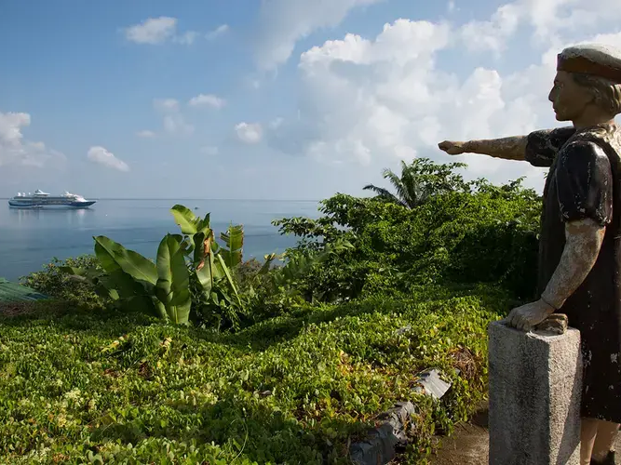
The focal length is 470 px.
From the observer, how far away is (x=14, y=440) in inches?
106

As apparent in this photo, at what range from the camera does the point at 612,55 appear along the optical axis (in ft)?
5.79

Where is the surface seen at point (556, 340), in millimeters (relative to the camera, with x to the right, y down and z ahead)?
(962, 425, 1824)

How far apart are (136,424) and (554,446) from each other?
6.60 feet

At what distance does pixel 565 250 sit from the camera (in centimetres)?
180

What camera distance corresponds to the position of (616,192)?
6.01ft

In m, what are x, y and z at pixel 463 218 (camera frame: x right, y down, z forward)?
(2.27, -0.21, 6.95)

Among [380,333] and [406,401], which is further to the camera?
[380,333]

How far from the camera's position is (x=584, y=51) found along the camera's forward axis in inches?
71.1

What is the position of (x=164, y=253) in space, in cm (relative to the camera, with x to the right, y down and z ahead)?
(-169, 24, 542)

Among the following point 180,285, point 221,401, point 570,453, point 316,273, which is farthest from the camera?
point 316,273

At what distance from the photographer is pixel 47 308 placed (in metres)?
6.26

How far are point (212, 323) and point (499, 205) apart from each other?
185 inches

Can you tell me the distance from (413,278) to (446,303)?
1.53 metres

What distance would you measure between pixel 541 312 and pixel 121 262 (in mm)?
4889

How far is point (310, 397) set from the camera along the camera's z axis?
9.47 feet

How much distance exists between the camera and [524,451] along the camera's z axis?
1.98 metres

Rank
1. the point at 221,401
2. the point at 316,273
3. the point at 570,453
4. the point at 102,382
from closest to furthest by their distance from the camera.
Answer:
the point at 570,453
the point at 221,401
the point at 102,382
the point at 316,273

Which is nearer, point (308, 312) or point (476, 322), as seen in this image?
point (476, 322)

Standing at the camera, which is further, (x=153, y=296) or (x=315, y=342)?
(x=153, y=296)

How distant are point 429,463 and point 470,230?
4.04 metres

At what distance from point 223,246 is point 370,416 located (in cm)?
448

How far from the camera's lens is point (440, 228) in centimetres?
692
